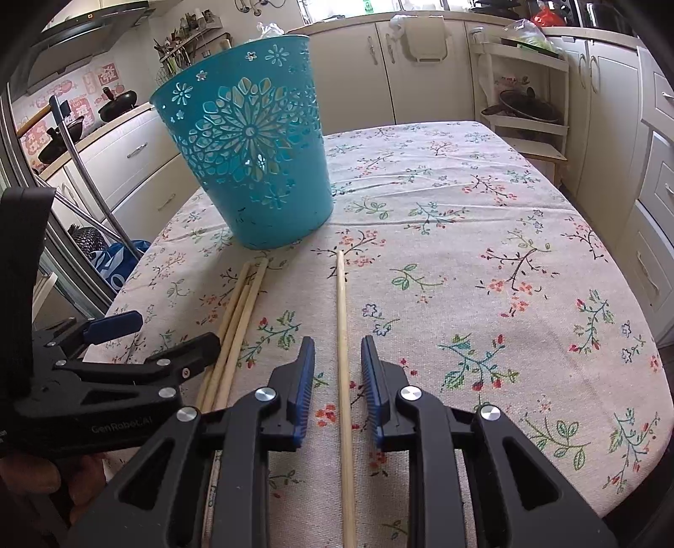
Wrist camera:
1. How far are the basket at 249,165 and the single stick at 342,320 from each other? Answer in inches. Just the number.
4.7
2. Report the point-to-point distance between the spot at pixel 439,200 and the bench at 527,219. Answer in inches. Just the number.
3.1
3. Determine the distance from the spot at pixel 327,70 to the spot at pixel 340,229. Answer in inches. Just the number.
42.8
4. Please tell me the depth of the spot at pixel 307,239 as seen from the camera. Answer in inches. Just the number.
8.3
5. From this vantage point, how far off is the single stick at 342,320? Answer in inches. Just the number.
5.7
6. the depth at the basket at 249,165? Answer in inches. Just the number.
6.1
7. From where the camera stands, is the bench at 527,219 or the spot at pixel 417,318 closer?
spot at pixel 417,318
